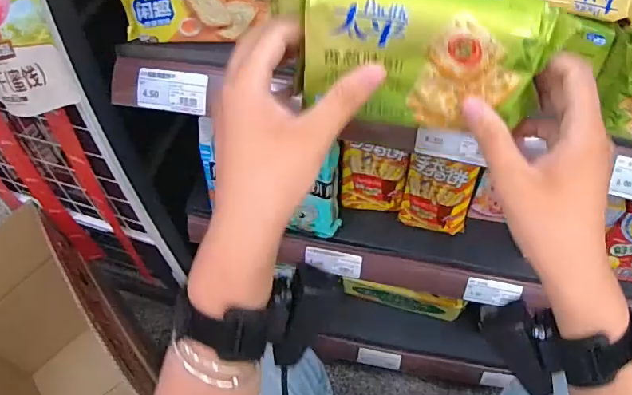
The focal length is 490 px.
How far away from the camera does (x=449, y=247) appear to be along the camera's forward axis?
2.151 feet

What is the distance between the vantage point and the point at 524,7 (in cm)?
22.5

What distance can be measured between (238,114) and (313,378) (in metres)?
0.458

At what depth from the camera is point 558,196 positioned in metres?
0.228

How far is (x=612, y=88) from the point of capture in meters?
0.353

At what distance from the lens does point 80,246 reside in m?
0.751

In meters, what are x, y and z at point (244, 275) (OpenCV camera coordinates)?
(-0.039, 0.041, 0.261)

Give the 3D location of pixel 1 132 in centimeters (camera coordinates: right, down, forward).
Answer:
(-45.2, -9.3, 59.2)

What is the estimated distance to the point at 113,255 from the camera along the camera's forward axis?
76.3cm

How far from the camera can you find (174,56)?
1.450 ft

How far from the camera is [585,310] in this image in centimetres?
23.1

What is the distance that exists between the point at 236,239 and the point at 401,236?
17.51 inches

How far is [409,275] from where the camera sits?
663mm

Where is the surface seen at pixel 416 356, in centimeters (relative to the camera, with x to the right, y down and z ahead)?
(18.1, 29.7, 87.4)
